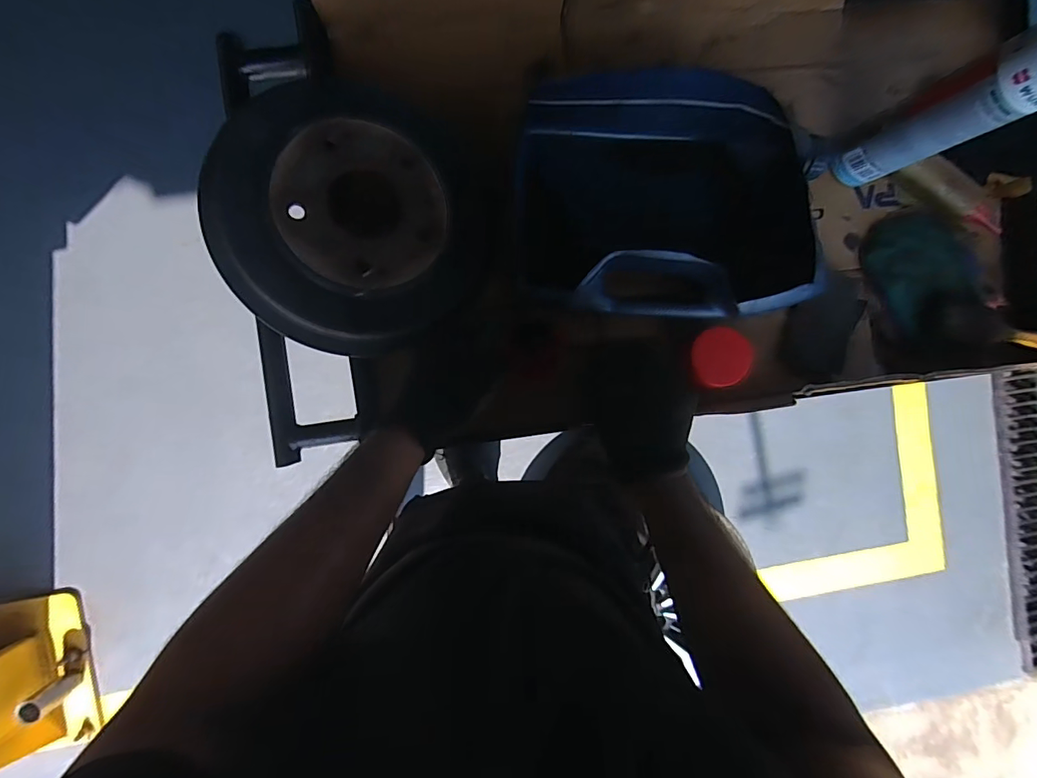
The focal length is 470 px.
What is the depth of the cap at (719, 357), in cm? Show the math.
Endpoints: (691, 356), (754, 356)
Actual span ≈ 6.6 cm
Span in pixels = 754 − 691 = 63 px
Depth = focal length × actual span ÷ span in pixels = 470 × 6.6 ÷ 63 = 49.2 cm
